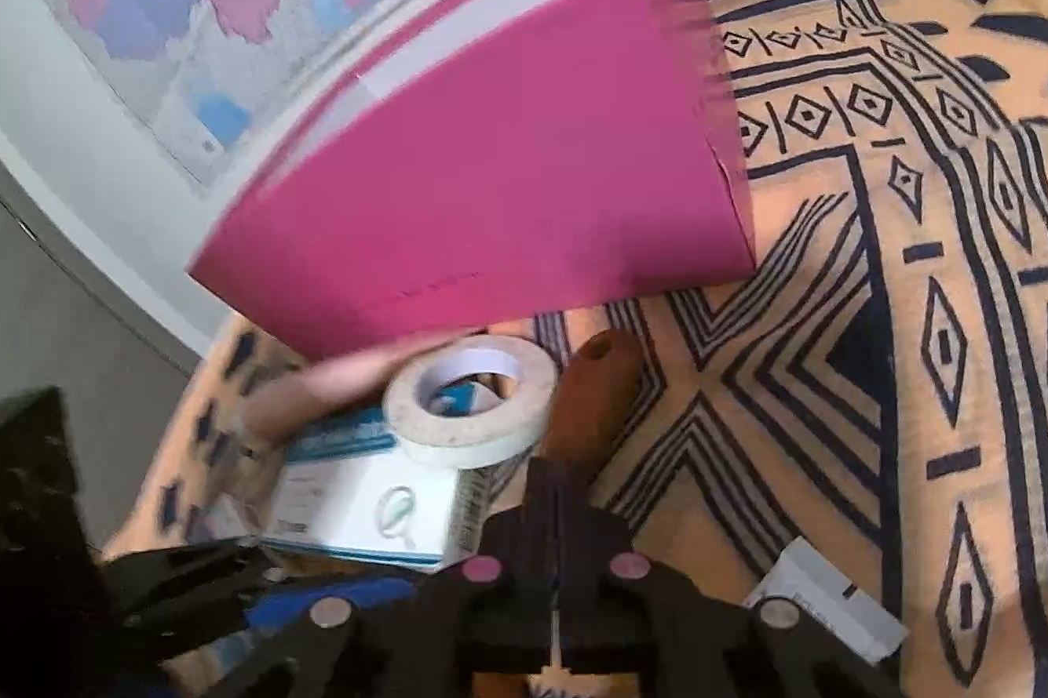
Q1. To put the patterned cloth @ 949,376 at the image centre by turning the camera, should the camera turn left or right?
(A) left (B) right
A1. B

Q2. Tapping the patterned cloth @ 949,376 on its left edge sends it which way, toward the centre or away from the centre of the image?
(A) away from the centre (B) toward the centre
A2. A

